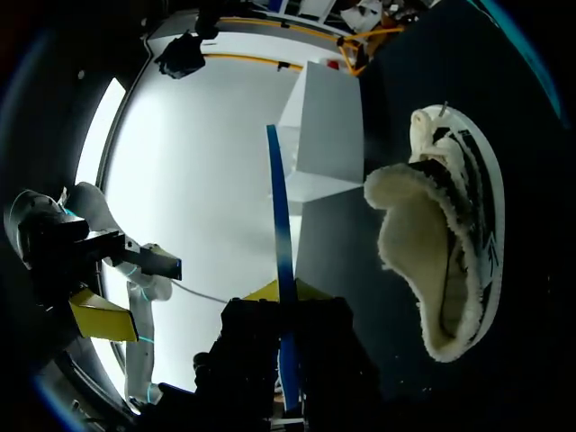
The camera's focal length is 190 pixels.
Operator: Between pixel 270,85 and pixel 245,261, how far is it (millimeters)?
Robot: 1655 mm
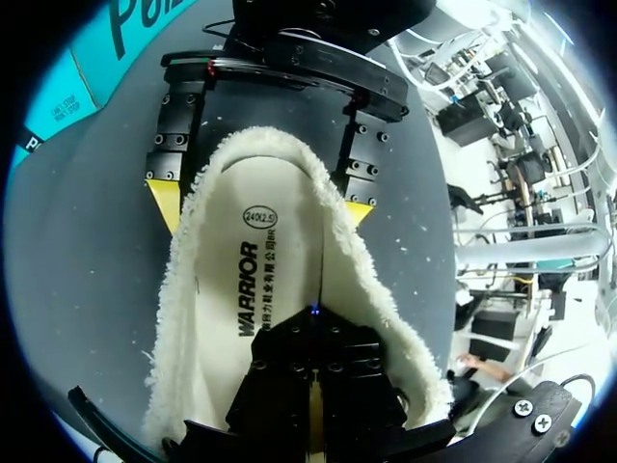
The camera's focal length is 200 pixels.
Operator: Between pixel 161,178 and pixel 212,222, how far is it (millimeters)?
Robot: 34 mm
